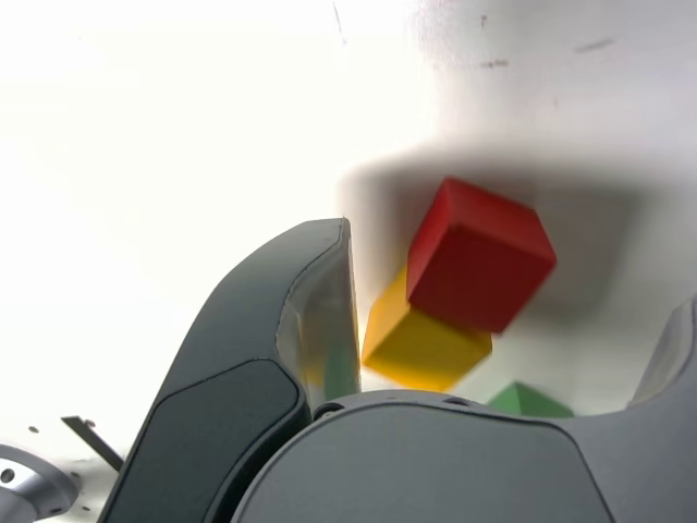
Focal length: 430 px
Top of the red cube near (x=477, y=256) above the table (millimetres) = 39
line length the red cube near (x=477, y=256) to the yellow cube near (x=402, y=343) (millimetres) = 51
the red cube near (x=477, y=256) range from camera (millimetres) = 148
